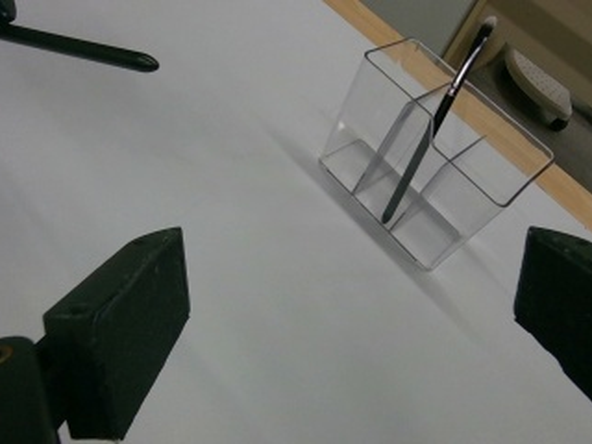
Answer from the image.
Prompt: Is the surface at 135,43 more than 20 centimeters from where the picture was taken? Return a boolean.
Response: True

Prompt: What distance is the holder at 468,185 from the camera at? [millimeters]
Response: 234 millimeters from the camera.

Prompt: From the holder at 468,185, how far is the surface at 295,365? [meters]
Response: Just about 0.147 meters.

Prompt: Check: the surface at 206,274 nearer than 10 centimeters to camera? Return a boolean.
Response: False

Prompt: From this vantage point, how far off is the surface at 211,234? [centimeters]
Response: I'd say 26.7 centimeters.

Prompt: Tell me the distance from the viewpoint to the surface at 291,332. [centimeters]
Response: Estimated at 24.2 centimeters.

